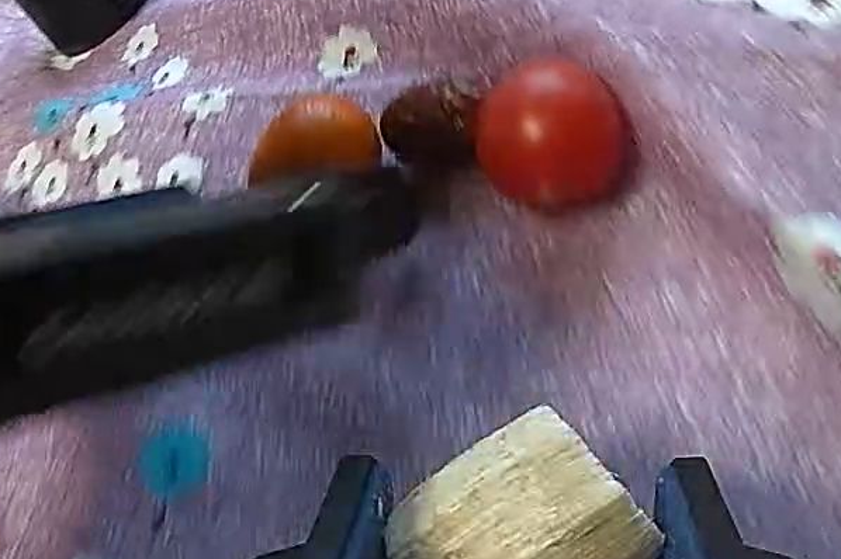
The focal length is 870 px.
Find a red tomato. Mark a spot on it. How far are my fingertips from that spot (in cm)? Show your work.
Where the fingertips would meet: pixel (526, 496), depth ≈ 12.9 cm
Red tomato: pixel (553, 131), depth ≈ 16.4 cm
Forward = object depth − fingertip depth = 16.4 − 12.9 = 3.5 cm
Right of the fingertips ≈ 0.5 cm
Down from the fingertips ≈ -6.1 cm
Straight-line distance = √(forward² + right² + down²) = √(3.5² + 0.5² + (-6.1)²) = 7.1 cm
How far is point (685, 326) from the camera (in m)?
0.156
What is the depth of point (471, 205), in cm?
19.0
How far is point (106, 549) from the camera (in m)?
0.173
